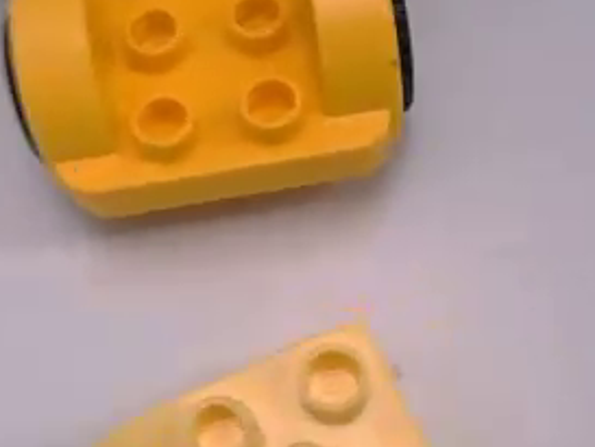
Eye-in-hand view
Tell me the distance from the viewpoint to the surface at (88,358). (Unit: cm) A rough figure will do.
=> Close to 14 cm.
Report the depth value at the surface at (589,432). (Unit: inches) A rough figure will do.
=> Somewhere near 5 in.
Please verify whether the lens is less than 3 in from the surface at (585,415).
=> no
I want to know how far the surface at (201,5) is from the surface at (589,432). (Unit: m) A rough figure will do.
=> About 0.09 m apart.
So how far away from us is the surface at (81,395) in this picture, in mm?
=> That's 136 mm.
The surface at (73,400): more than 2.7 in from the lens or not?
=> yes
